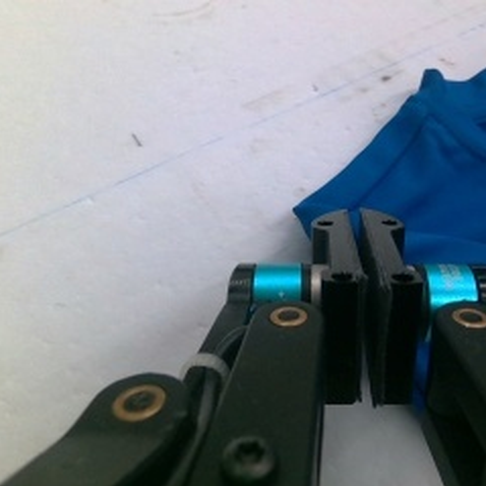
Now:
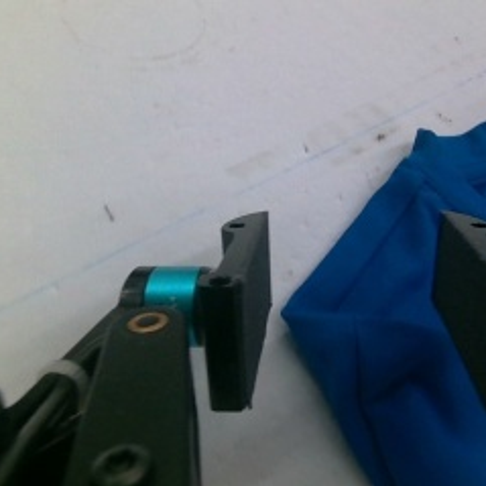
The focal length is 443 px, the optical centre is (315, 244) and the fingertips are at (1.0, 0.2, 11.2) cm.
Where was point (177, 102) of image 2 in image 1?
[196, 50]
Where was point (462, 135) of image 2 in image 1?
[466, 79]
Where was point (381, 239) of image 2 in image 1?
[389, 164]
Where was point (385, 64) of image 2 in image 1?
[389, 16]
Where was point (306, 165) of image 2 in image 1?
[315, 102]
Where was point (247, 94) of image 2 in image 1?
[259, 43]
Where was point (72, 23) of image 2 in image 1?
out of view
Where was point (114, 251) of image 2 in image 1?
[143, 170]
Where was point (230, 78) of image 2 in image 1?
[244, 30]
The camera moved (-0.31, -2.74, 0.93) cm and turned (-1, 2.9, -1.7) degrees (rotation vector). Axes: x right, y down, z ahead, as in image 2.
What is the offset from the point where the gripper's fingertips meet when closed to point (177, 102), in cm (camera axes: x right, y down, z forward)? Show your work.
Match in image 1: (196, 50)
Lens distortion: small
With the camera's turn undone = (196, 50) rotated by (1, -2.9, 1.7) degrees = (177, 34)
Parallax in y = 34 - 102 = -68 px
Pixels from centre = 34 - 244 = -210 px
Depth = (focal length * move down - pixels from centre * move ahead) / parallax = (443 * (-2.74) - (-210) * 0.93) / (-68) = (-1213.82 - (-195.3)) / (-68) = -1018.52 / (-68) = 15.0 cm
Right of the camera = (x - centre x) * depth / focal length = (177 - 315) * 15.0 / 443 = -4.7 cm
Down from the camera = (y - centre y) * depth / focal length = (102 - 244) * 15.0 / 443 = -4.8 cm
Offset = (right, down, depth) - fingertips = (-4.7, -4.8, 15.0) - (1.0, 0.2, 11.2) = (-5.7, -5.0, 3.8) cm
Between the fingers? no
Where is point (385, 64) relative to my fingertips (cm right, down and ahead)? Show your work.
Match in image 1: (389, 16)
Lens distortion: small
With the camera's turn undone = (389, 16) rotated by (1, -2.9, 1.7) degrees = (374, 10)
Parallax in y = 10 - 64 = -54 px
Pixels from centre = 10 - 244 = -234 px
Depth = (focal length * move down - pixels from centre * move ahead) / parallax = (443 * (-2.74) - (-234) * 0.93) / (-54) = (-1213.82 - (-217.62)) / (-54) = -996.2 / (-54) = 18.4 cm
Right of the camera = (x - centre x) * depth / focal length = (385 - 315) * 18.4 / 443 = 2.9 cm
Down from the camera = (y - centre y) * depth / focal length = (64 - 244) * 18.4 / 443 = -7.5 cm
Offset = (right, down, depth) - fingertips = (2.9, -7.5, 18.4) - (1.0, 0.2, 11.2) = (1.9, -7.7, 7.2) cm
Between the fingers? no
